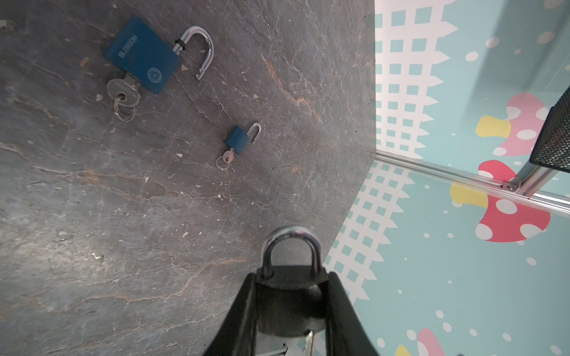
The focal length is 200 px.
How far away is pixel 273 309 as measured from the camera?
0.08 m

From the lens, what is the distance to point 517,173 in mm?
589

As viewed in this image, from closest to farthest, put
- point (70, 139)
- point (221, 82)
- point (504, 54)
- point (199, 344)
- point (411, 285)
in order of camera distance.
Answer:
point (70, 139) < point (221, 82) < point (199, 344) < point (504, 54) < point (411, 285)

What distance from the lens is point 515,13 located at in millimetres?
365

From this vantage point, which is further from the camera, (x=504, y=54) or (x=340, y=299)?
(x=504, y=54)

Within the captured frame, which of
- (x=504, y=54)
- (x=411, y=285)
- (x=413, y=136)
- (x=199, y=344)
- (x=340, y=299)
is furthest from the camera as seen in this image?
(x=413, y=136)

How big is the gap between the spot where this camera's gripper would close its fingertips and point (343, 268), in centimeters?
66.7

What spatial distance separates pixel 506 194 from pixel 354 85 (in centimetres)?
60.7

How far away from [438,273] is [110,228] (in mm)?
763

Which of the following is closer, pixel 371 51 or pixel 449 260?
pixel 371 51

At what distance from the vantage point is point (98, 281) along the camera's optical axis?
0.18 m

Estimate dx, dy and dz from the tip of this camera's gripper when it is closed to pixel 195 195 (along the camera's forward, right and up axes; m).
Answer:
(0.132, -0.106, 0.026)

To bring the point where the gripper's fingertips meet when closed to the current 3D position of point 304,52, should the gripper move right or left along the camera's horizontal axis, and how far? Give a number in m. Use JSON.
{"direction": "right", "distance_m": 0.024}

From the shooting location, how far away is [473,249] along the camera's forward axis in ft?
1.93

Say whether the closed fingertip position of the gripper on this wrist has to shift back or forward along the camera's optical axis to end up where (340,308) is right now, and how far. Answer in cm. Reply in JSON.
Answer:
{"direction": "back", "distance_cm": 2.3}

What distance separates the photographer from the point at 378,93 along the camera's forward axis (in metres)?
0.64

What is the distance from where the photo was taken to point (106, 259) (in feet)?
0.58

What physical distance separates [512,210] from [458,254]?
0.21m

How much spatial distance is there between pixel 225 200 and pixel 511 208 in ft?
2.77

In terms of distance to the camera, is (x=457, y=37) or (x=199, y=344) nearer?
(x=199, y=344)

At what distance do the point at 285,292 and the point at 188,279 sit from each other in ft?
0.74

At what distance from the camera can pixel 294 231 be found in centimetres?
8.7

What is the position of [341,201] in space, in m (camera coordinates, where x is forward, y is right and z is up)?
(0.633, 0.167, -0.089)

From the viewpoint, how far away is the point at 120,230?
0.583 feet

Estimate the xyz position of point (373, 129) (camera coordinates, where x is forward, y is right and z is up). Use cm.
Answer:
(67.5, 28.7, 13.5)

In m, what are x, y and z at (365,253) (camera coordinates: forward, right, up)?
(0.682, 0.264, -0.260)

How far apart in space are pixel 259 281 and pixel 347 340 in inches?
1.54
